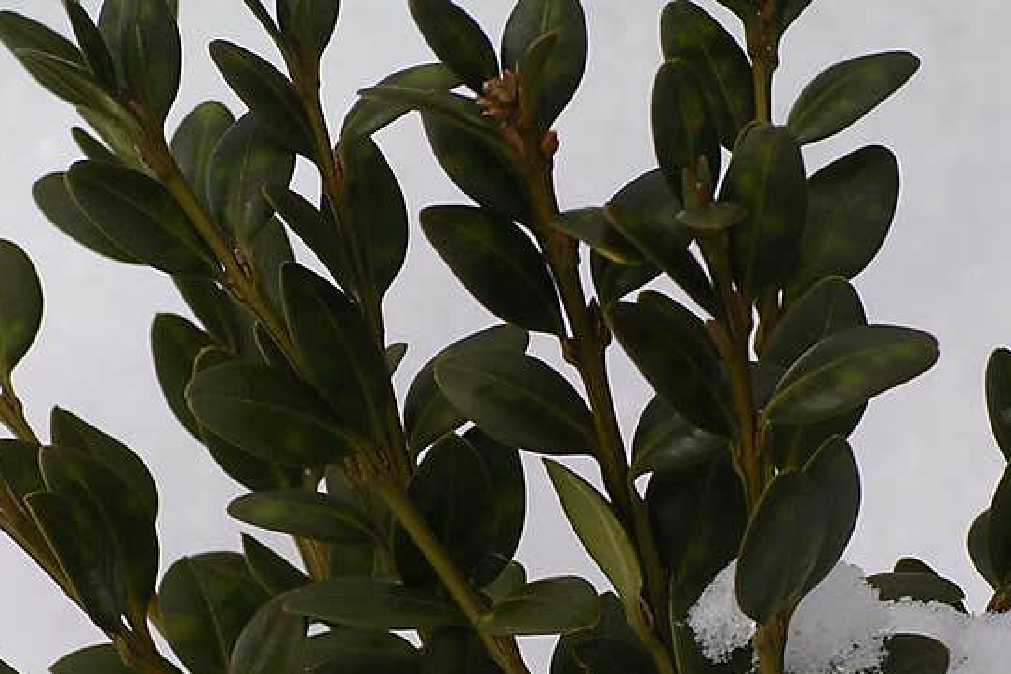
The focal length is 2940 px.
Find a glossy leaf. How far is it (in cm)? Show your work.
Pixel: (849, 373)
Endpoints: (766, 410), (931, 337)
Size in pixels = √((931 − 766)² + (410 − 337)²) = 180 px
Real size ≈ 1.8 cm
Distance = focal length × real size ÷ size in pixels = 2940 × 1.8 ÷ 180 = 29.4 cm
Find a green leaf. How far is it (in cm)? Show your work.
Pixel: (371, 606)
Endpoints: (285, 598), (458, 613)
Size in pixels = √((458 − 285)² + (613 − 598)²) = 174 px
Real size ≈ 1.8 cm
Distance = focal length × real size ÷ size in pixels = 2940 × 1.8 ÷ 174 = 30.4 cm
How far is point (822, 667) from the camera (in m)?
0.311
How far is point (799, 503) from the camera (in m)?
0.286
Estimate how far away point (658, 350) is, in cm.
28.7
